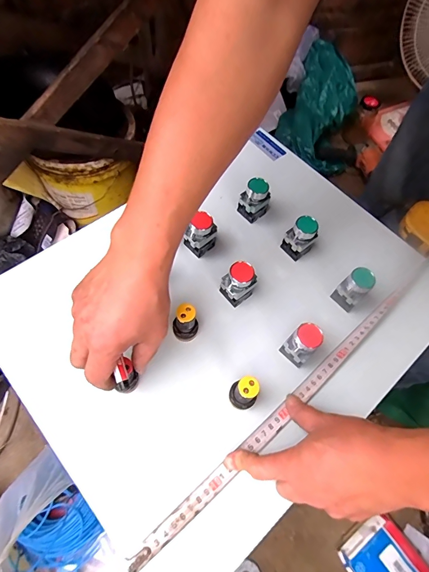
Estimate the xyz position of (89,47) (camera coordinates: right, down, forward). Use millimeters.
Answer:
(-225, -428, 640)

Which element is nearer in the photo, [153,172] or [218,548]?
[153,172]

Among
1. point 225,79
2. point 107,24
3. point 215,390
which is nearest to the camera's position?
point 225,79

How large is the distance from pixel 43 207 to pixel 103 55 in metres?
0.513

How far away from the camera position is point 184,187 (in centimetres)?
28.7

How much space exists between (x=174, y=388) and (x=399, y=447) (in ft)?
0.755

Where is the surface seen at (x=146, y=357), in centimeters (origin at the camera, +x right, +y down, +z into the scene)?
(-6.5, 6.8, 33.8)

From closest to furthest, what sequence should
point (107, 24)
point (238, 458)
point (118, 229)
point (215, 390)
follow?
point (118, 229) → point (238, 458) → point (215, 390) → point (107, 24)

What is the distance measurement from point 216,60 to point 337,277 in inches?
11.82

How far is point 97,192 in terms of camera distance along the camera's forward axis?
0.910 metres

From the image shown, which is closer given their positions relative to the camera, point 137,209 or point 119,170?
point 137,209

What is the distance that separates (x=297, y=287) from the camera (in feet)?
1.492

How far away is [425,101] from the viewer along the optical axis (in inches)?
20.73

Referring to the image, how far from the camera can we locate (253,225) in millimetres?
507

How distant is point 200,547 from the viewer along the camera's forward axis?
325 mm

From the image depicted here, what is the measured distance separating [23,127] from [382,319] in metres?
0.699

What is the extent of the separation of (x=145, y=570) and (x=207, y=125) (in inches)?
14.83

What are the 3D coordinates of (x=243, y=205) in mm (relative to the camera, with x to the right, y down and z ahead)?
(39, -109, 485)

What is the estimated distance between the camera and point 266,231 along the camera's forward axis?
502 millimetres

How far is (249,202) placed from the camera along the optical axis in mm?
469

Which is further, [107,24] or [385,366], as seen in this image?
[107,24]

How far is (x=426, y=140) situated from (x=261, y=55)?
1.287 feet

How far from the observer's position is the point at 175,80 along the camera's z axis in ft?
0.912
